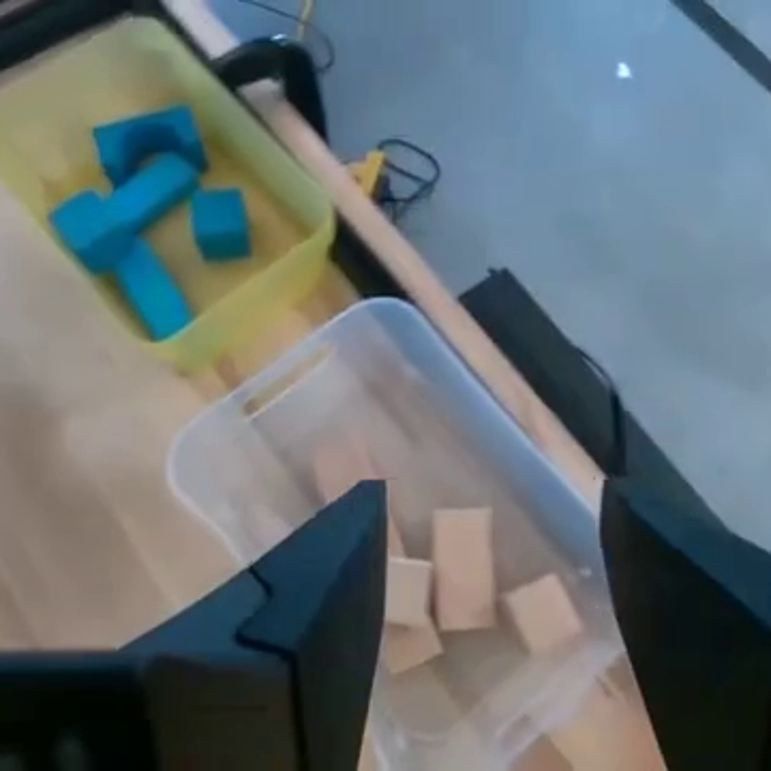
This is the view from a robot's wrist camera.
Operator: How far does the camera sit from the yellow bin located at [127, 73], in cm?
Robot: 42.7 centimetres.
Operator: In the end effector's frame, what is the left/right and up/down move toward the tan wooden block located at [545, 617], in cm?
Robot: 4.3 centimetres right, 17.3 centimetres down.
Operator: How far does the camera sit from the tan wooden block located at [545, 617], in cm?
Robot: 34.5 centimetres.
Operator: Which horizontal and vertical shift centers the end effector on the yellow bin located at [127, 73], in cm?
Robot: 20.3 centimetres left, 8.7 centimetres up.
